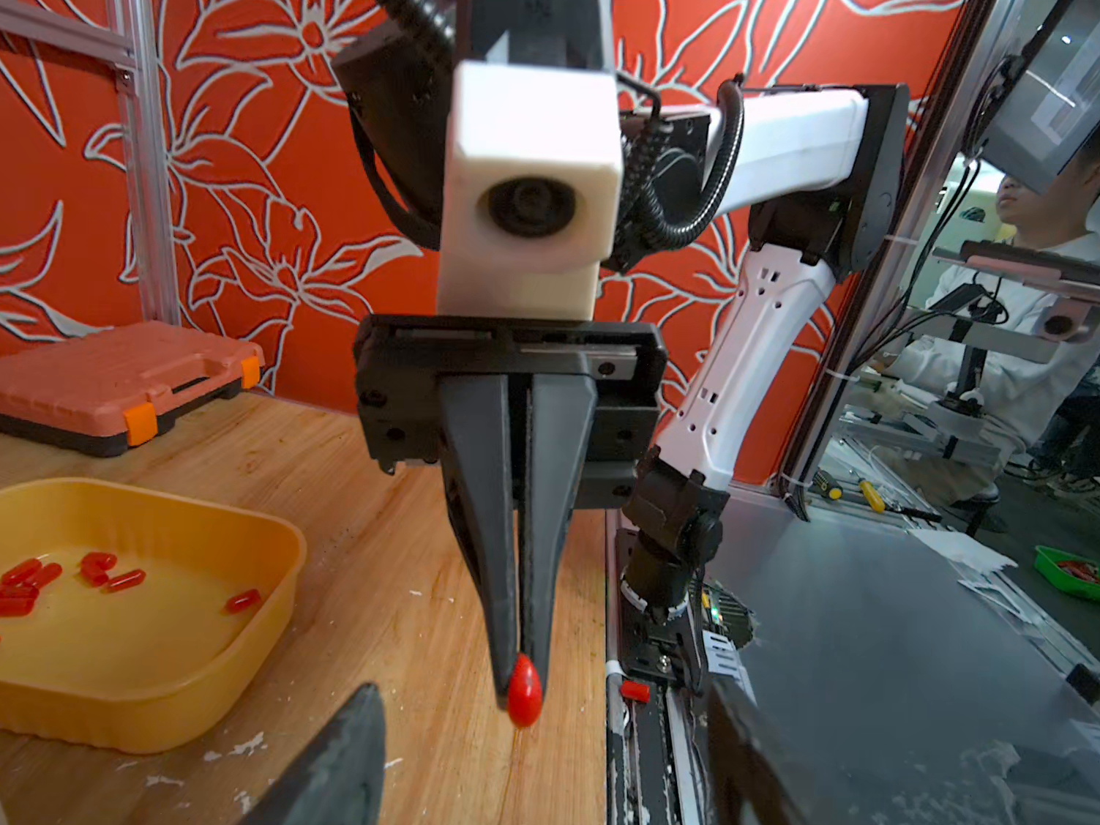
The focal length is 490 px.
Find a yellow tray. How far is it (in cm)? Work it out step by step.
Position in the image: (125, 669)
Opposite edges: (34, 733), (85, 479)
Size in pixels = sqrt((85 - 34)^2 + (733 - 479)^2) = 259 px
Actual size ≈ 19.0 cm
Distance from the camera = focal length * actual size / size in pixels = 490 * 19.0 / 259 = 35.9 cm
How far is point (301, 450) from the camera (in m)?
0.629
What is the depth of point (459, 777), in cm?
32.5
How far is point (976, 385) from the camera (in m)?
1.176
